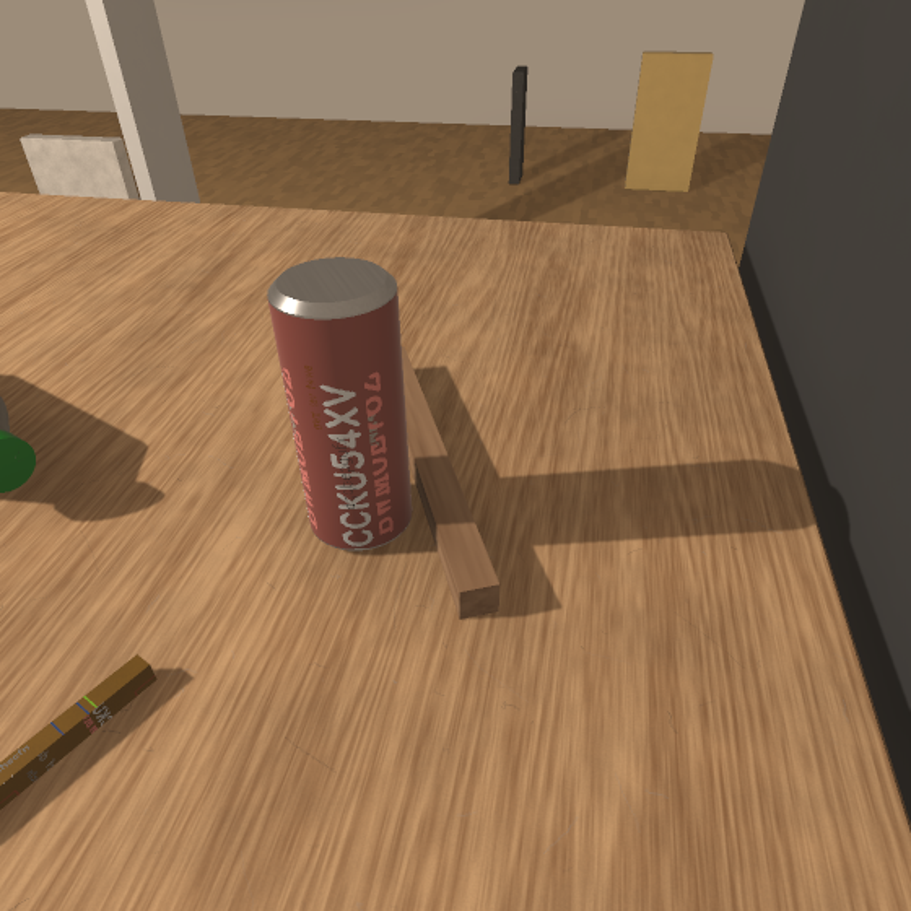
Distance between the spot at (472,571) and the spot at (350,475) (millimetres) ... 70
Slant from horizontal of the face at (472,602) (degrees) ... 90
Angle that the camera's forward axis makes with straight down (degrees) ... 52
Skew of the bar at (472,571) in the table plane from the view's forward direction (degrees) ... 14
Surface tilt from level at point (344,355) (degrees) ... 90
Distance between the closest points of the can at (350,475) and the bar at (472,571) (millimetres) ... 7
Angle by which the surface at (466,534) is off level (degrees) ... 0
